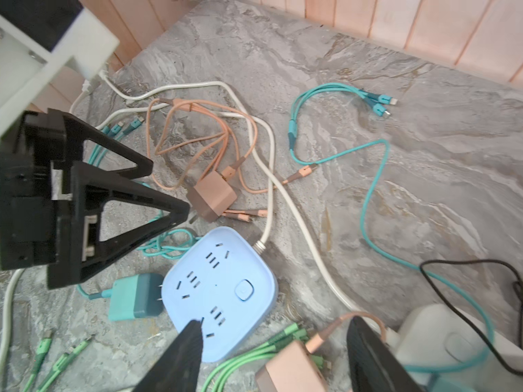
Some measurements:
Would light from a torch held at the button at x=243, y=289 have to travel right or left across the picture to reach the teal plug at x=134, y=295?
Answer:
Left.
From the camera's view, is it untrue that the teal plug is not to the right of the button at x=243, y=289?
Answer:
No.
